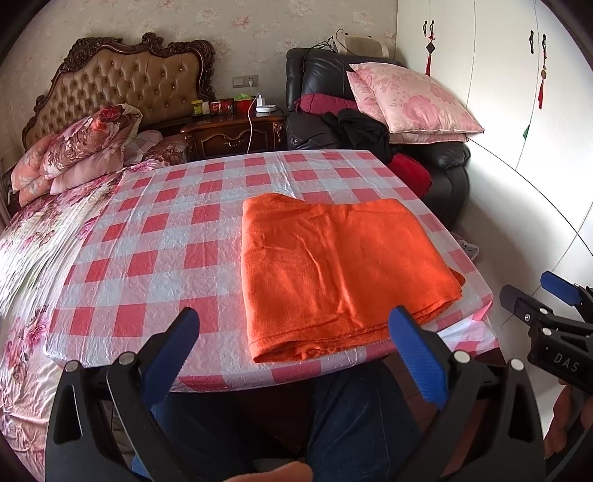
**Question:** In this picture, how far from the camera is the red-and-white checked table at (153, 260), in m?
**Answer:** 0.34 m

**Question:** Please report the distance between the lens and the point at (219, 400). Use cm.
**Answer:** 31 cm

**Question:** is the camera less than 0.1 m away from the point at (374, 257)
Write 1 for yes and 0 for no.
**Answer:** 0

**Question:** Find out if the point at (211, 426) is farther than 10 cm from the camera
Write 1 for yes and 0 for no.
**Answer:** 1

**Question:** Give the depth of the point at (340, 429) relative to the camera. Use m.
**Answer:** 0.24 m

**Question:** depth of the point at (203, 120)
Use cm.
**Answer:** 118 cm

